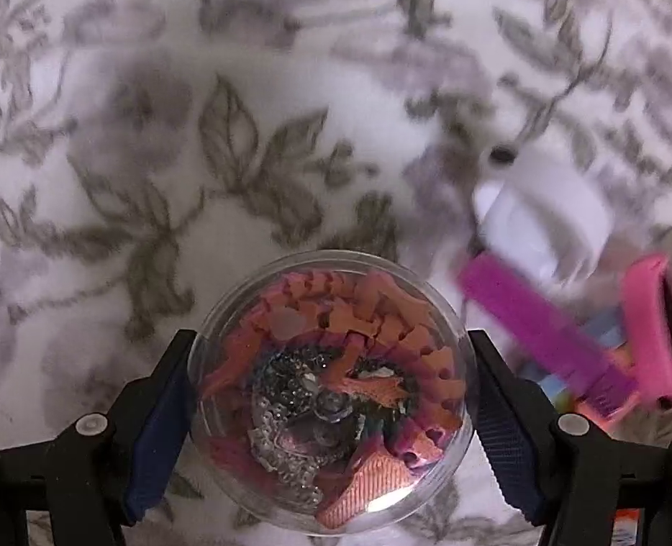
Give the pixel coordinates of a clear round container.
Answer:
[330,395]

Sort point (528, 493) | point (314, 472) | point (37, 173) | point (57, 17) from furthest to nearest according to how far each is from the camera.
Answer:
1. point (57, 17)
2. point (37, 173)
3. point (314, 472)
4. point (528, 493)

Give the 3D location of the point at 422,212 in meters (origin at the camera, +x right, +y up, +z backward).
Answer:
(0.035, 0.024, -0.173)

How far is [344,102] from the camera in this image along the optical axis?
0.18 metres

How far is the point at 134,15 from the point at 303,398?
214mm

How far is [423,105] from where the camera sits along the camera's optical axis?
0.581 feet

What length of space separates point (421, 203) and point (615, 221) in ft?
0.32

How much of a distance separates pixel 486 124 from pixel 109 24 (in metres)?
0.20

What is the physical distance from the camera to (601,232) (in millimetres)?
135

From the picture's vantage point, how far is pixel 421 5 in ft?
0.65

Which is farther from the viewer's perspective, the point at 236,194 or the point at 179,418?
the point at 236,194

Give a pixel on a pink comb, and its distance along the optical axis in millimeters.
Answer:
[546,334], 143 millimeters

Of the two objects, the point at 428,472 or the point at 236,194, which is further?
the point at 236,194

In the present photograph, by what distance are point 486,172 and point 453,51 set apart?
90 millimetres

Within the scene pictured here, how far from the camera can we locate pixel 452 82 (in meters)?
0.18

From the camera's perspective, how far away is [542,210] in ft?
0.44

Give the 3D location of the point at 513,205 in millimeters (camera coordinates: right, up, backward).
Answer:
(68, 25, -159)

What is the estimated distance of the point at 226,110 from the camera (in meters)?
0.17

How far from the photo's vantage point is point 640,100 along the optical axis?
19.3 centimetres
